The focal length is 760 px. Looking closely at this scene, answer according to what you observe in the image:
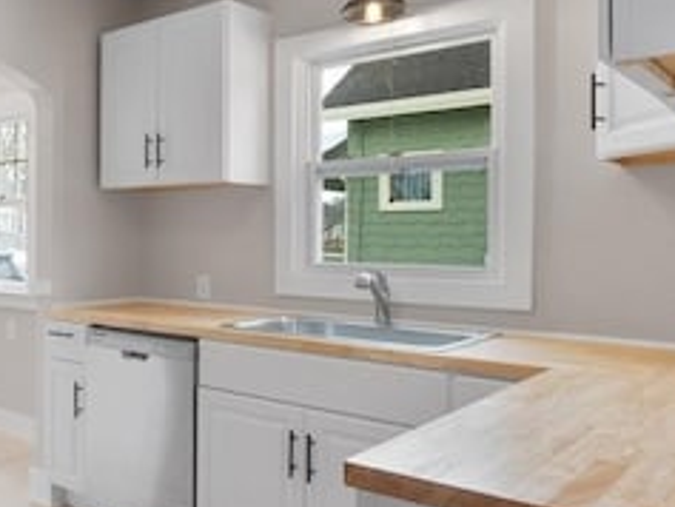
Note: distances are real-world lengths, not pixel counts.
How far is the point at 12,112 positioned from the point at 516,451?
4297mm

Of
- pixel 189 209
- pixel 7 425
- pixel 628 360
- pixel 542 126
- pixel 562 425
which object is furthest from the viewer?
pixel 7 425

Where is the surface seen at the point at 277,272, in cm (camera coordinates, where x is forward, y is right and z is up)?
(347, -30, -8)

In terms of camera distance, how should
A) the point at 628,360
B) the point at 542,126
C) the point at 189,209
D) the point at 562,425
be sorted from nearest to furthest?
the point at 562,425 < the point at 628,360 < the point at 542,126 < the point at 189,209

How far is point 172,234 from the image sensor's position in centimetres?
383

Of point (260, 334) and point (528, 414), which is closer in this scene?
point (528, 414)

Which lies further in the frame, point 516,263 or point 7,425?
point 7,425

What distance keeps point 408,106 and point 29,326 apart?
8.89ft

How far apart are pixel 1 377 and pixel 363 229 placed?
2.70m

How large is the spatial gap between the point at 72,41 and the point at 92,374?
64.0 inches

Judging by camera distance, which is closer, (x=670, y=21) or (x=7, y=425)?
(x=670, y=21)

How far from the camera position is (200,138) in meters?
3.31

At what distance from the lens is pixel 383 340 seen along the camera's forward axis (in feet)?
10.1

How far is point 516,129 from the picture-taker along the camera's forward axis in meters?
3.01

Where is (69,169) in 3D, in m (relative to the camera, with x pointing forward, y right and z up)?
(3.49, -1.30, 0.41)

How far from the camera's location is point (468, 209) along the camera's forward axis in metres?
3.17

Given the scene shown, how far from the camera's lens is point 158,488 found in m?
2.92

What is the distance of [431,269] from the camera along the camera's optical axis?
3190 millimetres

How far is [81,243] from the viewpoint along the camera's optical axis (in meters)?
3.57

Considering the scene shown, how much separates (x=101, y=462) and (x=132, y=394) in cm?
36

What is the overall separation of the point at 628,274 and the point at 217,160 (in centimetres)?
155

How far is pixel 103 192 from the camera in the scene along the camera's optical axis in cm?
370

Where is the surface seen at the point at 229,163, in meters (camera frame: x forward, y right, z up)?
(3.28, -0.48, 0.39)
